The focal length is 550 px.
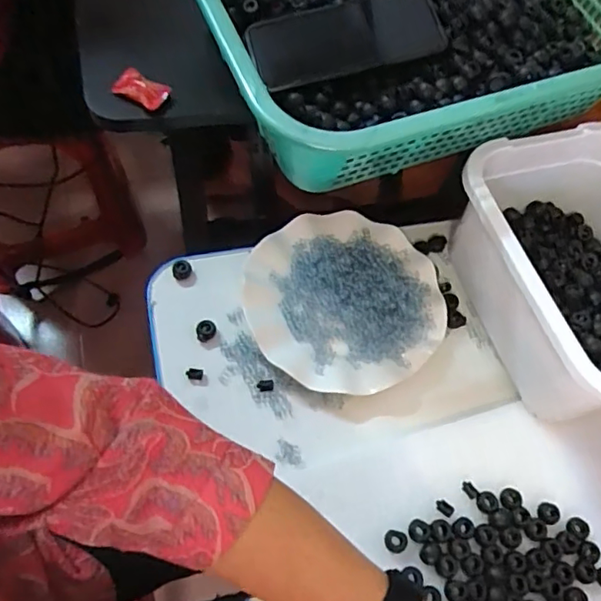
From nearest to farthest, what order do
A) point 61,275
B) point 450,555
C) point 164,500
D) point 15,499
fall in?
point 15,499, point 164,500, point 450,555, point 61,275

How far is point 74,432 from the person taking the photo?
280 mm

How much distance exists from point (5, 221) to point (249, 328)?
75.4 centimetres

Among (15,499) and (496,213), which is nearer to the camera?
(15,499)

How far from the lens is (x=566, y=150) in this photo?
1.657 feet

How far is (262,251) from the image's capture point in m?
0.524

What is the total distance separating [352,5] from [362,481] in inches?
16.89

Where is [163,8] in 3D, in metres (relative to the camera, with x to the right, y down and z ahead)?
(-0.134, -0.287, 0.549)

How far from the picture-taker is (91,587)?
0.510 m

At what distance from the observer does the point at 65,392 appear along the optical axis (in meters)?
0.292

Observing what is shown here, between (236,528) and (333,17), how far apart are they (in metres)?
0.442

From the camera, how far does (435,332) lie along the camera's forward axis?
0.502 metres

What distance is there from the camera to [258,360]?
49.1 centimetres

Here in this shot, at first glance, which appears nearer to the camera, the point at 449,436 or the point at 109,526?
the point at 109,526

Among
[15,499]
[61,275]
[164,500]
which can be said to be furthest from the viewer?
[61,275]

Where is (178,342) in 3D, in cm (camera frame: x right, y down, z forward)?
(-11.0, 3.9, 49.8)

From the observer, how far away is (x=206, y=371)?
487 millimetres

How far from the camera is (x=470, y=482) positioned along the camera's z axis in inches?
17.74

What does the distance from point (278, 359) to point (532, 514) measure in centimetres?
24.8

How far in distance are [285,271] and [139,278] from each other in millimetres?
850

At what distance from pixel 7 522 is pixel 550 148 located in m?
0.511

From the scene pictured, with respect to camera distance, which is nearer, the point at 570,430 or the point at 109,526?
the point at 109,526

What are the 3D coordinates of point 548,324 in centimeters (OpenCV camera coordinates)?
(19.0, 1.8, 41.4)
